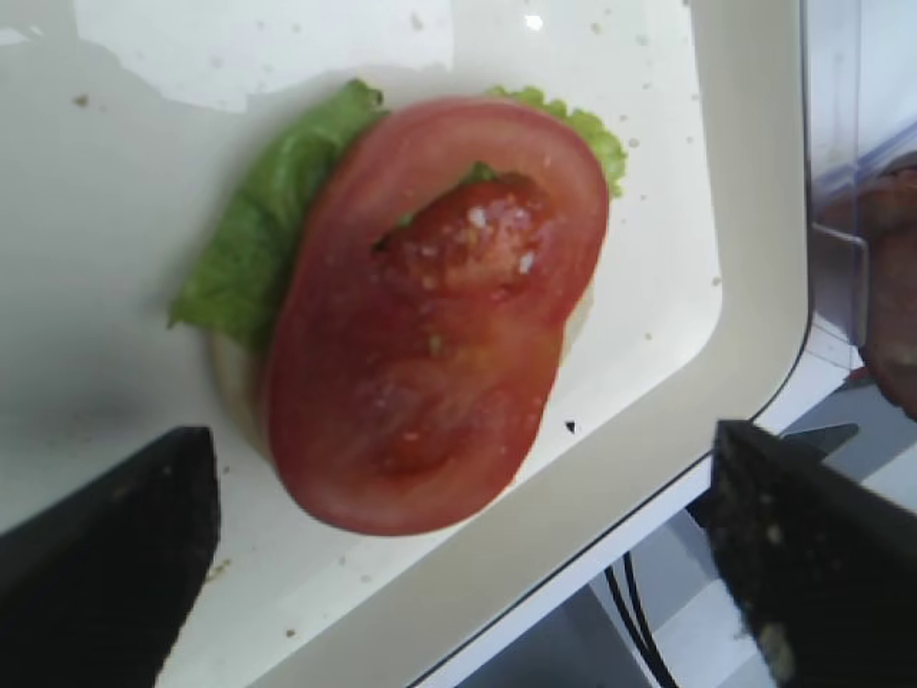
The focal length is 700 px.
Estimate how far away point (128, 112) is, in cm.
12.0
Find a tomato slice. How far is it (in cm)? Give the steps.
Pixel: (416, 359)
Opposite edges: (350, 527), (501, 100)
Apparent span = √((501 - 350)² + (527 - 100)²) = 453 px
Real span ≈ 9.0 cm
Distance from the camera = focal length · real span / apparent span = 700 · 9.0 / 453 = 13.9 cm
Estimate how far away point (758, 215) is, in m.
0.196
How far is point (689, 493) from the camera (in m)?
0.265
